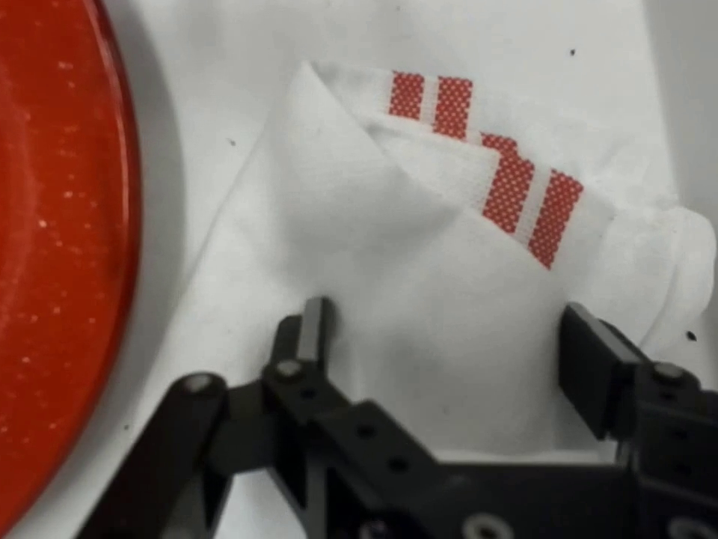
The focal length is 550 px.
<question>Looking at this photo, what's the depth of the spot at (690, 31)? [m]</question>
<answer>Roughly 0.17m.</answer>
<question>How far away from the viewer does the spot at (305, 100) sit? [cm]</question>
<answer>Roughly 16cm.</answer>
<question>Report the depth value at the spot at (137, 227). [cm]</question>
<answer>Roughly 14cm.</answer>
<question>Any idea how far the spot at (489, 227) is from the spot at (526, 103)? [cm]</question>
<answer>Roughly 4cm.</answer>
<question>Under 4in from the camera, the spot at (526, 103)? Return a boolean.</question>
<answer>False</answer>
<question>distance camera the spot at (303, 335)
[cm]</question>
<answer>Roughly 14cm.</answer>
